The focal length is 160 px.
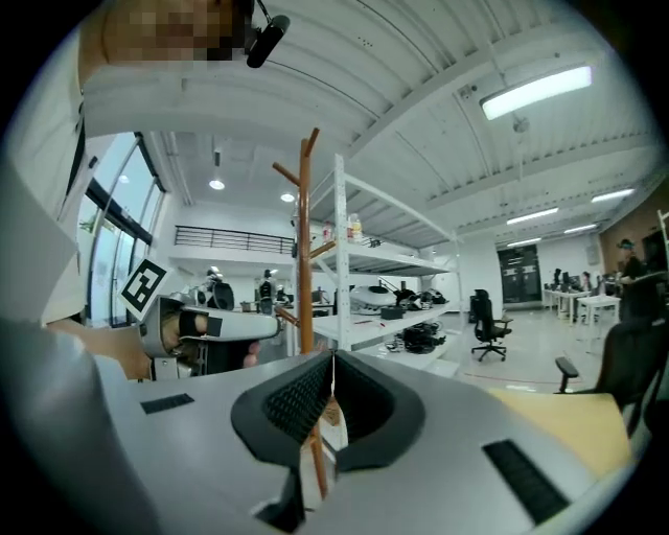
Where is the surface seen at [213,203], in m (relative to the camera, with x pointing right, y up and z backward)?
(-4.721, 2.648, -4.898)

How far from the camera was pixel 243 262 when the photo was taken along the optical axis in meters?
5.213

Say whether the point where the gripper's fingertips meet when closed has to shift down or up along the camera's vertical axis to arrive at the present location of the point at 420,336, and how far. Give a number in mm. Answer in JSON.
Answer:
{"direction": "down", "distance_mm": 568}

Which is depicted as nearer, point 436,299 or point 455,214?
point 436,299

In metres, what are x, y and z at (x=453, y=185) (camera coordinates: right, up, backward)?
(1.901, 1.415, -2.047)

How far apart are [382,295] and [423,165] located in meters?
1.893

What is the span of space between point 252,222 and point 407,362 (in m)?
6.435

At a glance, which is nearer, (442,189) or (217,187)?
(442,189)

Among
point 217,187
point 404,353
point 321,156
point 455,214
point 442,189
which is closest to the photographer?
point 404,353

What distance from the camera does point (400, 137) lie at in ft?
4.480

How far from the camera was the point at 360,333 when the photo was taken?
699 mm

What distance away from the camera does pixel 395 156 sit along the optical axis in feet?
5.388

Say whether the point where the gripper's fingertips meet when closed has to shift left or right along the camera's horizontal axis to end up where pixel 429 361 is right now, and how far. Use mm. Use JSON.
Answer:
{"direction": "right", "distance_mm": 740}

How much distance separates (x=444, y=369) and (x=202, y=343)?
2.296 m

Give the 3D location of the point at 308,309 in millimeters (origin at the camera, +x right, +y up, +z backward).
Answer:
(-64, -88, -358)

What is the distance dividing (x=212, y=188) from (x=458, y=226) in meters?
7.888

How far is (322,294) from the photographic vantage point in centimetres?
552.9

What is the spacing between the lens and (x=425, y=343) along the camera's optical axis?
1.297 metres

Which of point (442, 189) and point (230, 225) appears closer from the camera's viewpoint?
point (442, 189)

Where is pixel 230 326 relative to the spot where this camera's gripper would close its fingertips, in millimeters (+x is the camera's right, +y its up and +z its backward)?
(-95, 0, -25)

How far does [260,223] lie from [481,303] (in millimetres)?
6850

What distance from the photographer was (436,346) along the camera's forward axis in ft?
4.257

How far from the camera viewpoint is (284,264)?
5.963 m

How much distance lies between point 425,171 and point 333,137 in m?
1.385

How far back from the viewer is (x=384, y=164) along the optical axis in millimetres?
1796

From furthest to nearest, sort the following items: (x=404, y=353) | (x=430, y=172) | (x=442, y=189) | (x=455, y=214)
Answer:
(x=455, y=214)
(x=442, y=189)
(x=430, y=172)
(x=404, y=353)

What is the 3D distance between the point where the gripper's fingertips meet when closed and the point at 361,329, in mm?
709
